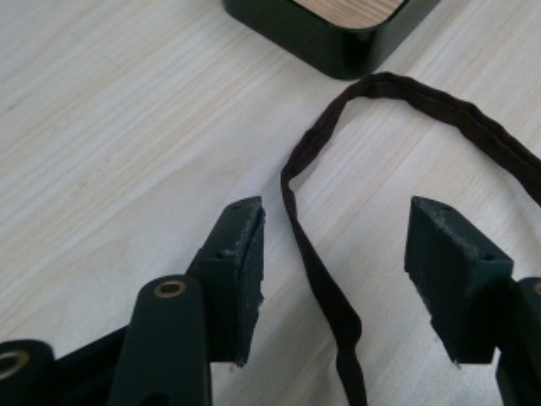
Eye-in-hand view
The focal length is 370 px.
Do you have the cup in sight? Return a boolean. False
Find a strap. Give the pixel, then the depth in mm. column 318, row 271, 137 millimeters
